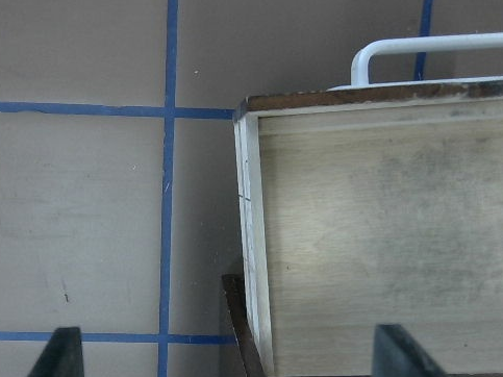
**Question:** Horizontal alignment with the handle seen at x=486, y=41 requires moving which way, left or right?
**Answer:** right

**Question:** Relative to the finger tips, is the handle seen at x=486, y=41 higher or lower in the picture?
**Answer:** higher

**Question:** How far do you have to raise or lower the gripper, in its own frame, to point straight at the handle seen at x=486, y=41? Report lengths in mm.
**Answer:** 117mm up

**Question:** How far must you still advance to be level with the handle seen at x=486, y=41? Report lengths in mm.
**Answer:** 204mm

